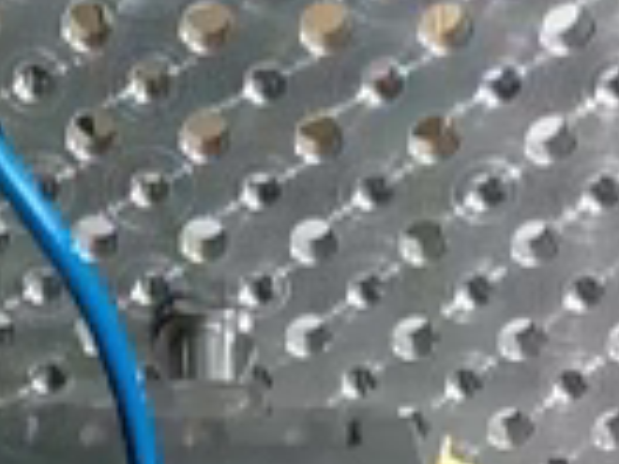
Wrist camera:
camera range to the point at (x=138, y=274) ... 262 millimetres
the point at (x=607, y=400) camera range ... 280 millimetres
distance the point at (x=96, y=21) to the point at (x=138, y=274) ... 49 millimetres
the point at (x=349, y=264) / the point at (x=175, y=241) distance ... 33 millimetres
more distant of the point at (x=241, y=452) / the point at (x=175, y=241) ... The point at (x=175, y=241)
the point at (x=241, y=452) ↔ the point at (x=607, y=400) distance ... 170 millimetres
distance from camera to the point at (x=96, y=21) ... 242 millimetres
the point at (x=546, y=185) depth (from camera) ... 259 millimetres
